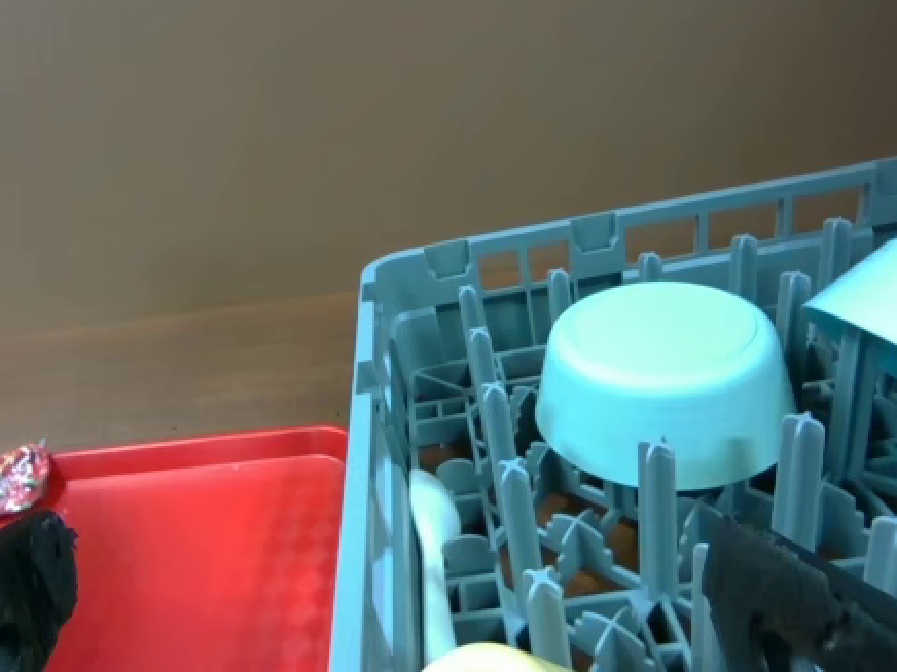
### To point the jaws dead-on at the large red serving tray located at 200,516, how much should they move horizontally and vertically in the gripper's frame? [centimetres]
11.2 cm to the left, then 20.8 cm down

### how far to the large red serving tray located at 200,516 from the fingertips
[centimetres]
33.1 cm

